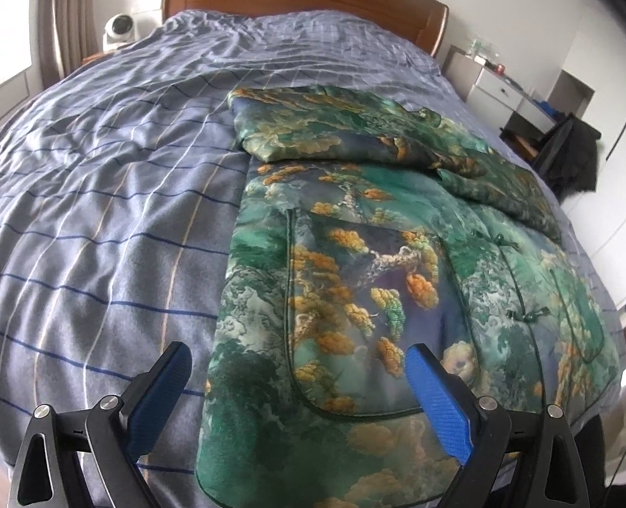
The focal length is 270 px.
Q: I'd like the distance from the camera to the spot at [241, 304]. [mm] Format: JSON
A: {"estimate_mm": 149}
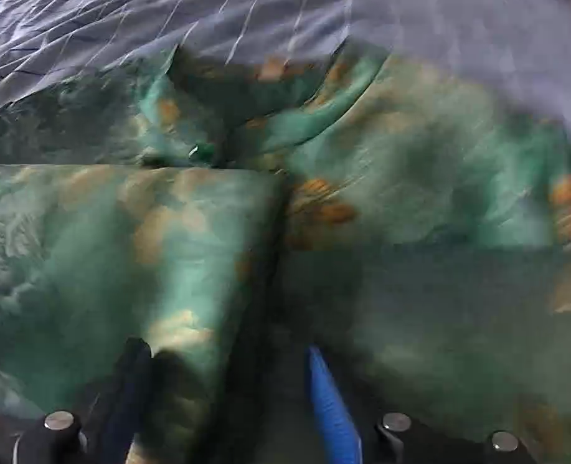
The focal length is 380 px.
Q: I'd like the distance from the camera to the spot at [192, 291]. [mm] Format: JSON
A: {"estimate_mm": 123}
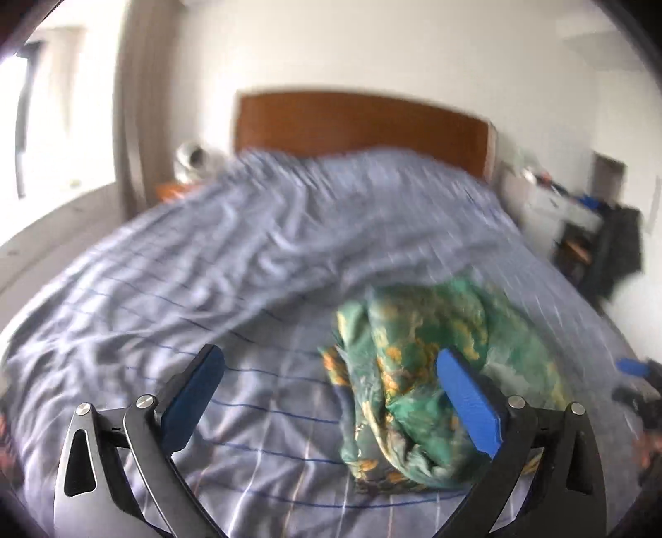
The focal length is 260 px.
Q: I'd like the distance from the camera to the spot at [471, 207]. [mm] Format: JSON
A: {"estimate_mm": 1133}
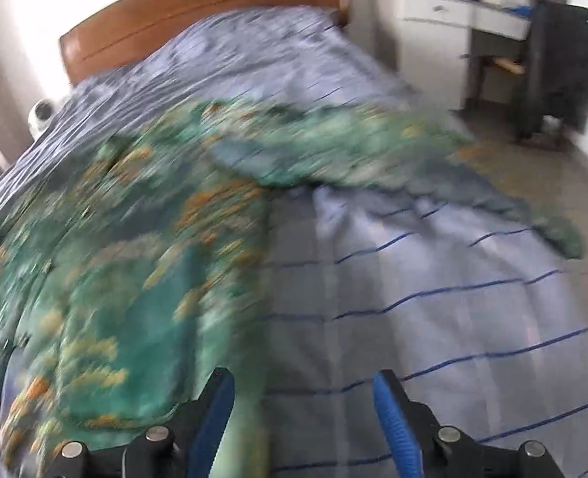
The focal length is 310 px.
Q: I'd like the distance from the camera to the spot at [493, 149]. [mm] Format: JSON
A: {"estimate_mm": 1321}
